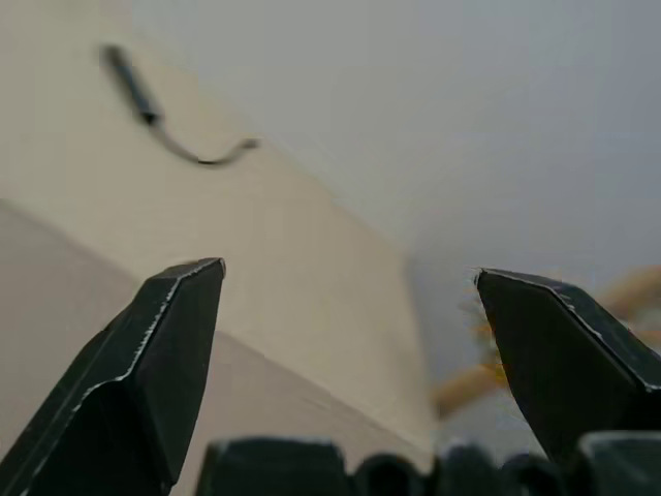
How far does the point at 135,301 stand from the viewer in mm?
72

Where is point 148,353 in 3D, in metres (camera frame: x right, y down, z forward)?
(-0.027, 0.016, 0.062)

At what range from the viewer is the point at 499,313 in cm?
9.3

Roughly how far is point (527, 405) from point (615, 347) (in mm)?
24

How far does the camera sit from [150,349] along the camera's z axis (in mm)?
62

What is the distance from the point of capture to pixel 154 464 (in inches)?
2.57

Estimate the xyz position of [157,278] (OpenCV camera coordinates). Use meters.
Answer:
(-0.032, 0.006, 0.079)

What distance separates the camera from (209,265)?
9.4cm

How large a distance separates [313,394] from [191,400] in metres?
0.355

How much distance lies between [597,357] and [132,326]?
7.4cm

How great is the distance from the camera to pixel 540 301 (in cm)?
7.8

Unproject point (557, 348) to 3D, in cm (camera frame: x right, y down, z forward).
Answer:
(4.1, 1.8, 7.2)

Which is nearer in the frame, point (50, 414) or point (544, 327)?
point (50, 414)

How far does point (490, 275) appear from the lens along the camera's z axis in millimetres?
100

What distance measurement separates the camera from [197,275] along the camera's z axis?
85 mm

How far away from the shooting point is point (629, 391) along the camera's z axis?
59mm

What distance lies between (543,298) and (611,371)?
19 millimetres

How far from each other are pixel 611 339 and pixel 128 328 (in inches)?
3.06

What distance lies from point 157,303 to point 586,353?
0.237 ft
